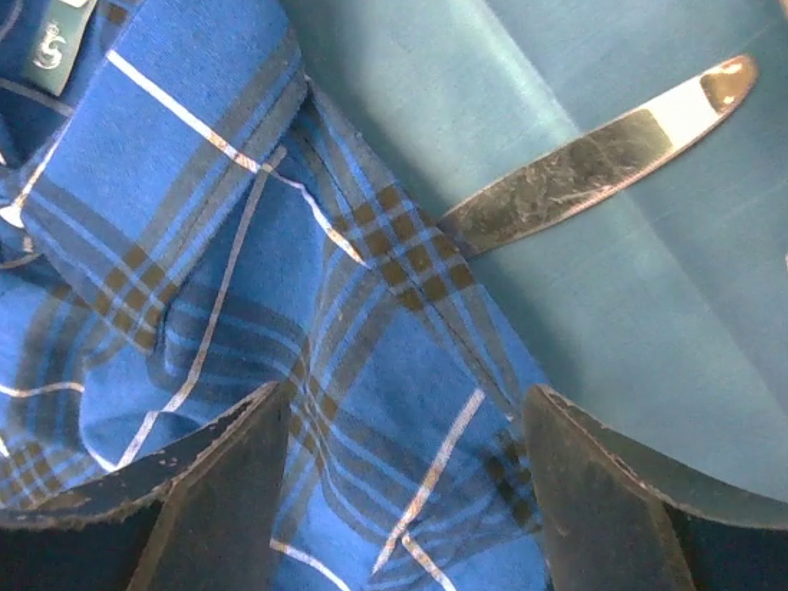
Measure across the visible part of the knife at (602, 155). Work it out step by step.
Physical size ≈ 2.0 cm
Edge pixels: (590, 132), (620, 189)
Size in pixels = √((620 - 590)² + (189 - 132)²) = 64 px
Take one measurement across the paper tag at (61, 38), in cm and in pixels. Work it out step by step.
Physical size ≈ 1.6 cm
Edge pixels: (39, 30), (79, 46)
Size in pixels = √((79 - 39)² + (46 - 30)²) = 43 px
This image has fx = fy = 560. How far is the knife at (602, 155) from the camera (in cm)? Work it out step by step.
Distance = focal length · physical size / size in pixels = 560 · 2.0 / 64 = 17.5 cm
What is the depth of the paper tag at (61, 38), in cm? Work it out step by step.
Distance = focal length · physical size / size in pixels = 560 · 1.6 / 43 = 20.8 cm
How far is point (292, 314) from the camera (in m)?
0.192
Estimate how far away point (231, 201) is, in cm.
16.4
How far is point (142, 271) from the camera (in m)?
0.170
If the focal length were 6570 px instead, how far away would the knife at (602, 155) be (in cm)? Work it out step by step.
Distance = focal length · physical size / size in pixels = 6570 · 2.0 / 64 = 205.3 cm
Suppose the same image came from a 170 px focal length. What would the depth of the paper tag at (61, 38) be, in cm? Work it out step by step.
Distance = focal length · physical size / size in pixels = 170 · 1.6 / 43 = 6.3 cm
